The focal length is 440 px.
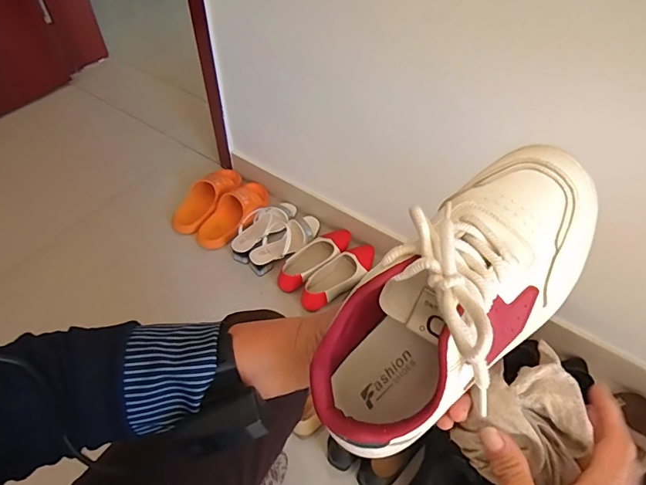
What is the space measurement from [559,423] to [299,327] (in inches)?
7.94

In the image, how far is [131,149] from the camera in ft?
4.48

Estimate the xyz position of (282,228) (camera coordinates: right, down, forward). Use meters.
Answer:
(-0.112, -0.039, 1.190)

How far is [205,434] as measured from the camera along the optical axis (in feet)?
1.07

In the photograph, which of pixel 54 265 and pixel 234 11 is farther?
pixel 54 265

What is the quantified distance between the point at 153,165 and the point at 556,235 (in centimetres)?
127.4

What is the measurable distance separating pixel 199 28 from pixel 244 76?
15.1 centimetres

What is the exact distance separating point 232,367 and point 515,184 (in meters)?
0.25

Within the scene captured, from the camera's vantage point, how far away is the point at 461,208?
0.987ft

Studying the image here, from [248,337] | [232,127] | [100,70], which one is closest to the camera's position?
[248,337]

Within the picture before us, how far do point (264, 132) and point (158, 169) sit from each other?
370 mm

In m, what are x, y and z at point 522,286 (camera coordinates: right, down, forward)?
(0.126, 0.028, 0.283)

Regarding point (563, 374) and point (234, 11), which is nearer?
point (563, 374)

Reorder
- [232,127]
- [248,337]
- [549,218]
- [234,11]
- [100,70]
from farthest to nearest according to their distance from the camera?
[100,70], [232,127], [234,11], [248,337], [549,218]

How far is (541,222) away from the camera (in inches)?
11.33

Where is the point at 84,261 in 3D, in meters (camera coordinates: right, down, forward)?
(-0.686, 0.054, 1.247)

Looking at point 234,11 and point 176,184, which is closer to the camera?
point 234,11

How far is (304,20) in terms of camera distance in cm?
101.1

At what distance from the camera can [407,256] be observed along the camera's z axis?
26.9cm

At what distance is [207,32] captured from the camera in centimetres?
104.9

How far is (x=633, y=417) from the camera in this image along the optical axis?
89.6 cm

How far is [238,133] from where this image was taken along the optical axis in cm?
123.3

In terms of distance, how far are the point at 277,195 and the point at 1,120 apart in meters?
1.00
